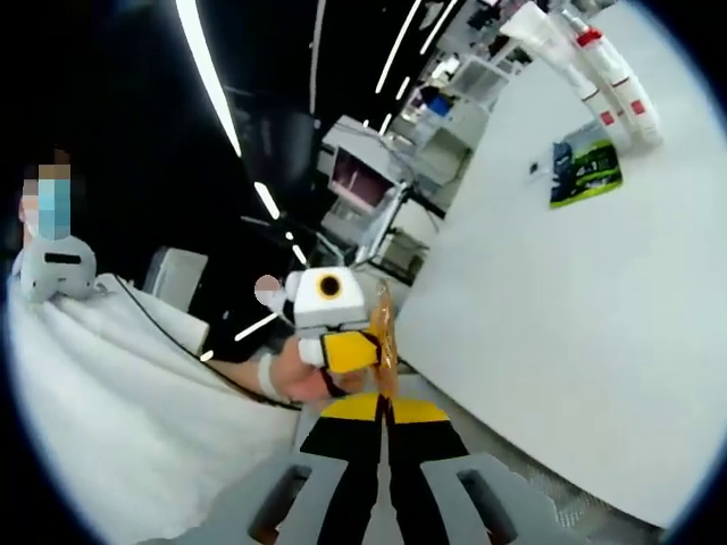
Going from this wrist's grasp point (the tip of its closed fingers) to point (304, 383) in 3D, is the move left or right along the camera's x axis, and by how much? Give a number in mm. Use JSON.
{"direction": "left", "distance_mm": 102}

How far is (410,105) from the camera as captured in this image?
12.509 feet

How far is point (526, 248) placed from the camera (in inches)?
10.24

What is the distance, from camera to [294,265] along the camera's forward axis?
470.4 cm

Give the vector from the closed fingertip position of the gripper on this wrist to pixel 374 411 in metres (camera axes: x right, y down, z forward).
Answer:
(-0.013, -0.005, -0.043)

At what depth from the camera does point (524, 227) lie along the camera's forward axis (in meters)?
0.280

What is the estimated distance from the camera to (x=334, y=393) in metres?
0.269

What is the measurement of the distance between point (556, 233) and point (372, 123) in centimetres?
518.6

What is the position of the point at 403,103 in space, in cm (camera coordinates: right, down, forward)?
(52.0, -370.6, 391.7)

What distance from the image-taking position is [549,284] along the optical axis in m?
0.201

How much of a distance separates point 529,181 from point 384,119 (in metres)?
5.097

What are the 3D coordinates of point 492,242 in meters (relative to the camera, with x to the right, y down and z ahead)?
(0.179, -0.065, 0.344)

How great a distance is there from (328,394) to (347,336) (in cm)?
16.1

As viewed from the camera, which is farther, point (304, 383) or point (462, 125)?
point (462, 125)

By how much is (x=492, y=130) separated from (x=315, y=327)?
780 mm

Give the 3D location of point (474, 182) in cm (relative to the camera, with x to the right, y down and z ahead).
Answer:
(24.3, -25.8, 53.9)

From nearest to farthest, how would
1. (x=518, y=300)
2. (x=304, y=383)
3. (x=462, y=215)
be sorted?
(x=518, y=300) < (x=304, y=383) < (x=462, y=215)

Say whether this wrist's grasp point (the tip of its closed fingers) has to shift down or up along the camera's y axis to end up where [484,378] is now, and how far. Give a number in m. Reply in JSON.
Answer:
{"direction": "down", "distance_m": 0.046}

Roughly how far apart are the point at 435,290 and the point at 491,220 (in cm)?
17.1

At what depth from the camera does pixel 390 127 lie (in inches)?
162.98

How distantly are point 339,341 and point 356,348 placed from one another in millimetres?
15

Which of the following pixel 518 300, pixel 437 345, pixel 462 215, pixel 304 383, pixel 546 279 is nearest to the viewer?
pixel 546 279

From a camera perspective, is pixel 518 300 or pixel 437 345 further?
pixel 437 345

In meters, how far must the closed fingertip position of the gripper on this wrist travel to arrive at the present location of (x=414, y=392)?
0.210

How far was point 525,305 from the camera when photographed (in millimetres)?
222

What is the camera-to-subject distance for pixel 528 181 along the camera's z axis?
30.8 centimetres

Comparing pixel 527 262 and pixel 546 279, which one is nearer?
pixel 546 279
